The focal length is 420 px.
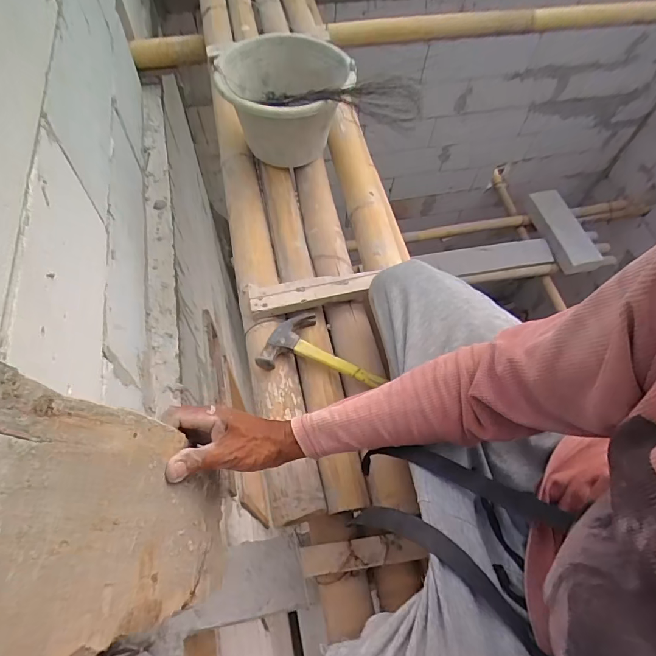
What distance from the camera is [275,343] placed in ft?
2.082

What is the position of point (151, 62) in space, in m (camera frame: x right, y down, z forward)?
(-0.525, -0.788, 1.237)

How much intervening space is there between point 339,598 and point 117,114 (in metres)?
0.991

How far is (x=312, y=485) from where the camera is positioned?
55.9cm

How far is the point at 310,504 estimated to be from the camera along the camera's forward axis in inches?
21.45

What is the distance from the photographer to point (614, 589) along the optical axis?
0.829 ft

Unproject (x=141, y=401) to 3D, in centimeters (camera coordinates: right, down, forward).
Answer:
(-31.2, 12.3, 68.5)

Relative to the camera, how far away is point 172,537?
366 mm

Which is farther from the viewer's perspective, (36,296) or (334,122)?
(334,122)

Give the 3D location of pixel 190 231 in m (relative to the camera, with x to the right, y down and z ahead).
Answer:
(-0.549, -0.383, 1.645)

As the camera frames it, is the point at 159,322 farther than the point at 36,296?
Yes

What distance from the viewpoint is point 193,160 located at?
2.061 meters

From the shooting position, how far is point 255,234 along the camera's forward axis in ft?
2.474

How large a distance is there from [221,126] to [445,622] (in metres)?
0.900

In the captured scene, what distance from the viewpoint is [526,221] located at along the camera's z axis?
8.520 feet

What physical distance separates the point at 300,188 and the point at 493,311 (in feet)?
1.580

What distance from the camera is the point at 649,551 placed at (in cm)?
22.4

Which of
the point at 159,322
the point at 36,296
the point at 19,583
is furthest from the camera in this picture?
the point at 159,322

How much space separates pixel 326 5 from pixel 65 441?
1852mm

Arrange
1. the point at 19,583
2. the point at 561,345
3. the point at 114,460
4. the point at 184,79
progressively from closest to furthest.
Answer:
the point at 19,583
the point at 114,460
the point at 561,345
the point at 184,79

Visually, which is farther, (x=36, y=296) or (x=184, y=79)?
(x=184, y=79)

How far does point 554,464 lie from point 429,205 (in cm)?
254.3

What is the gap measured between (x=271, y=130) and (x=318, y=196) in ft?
0.475
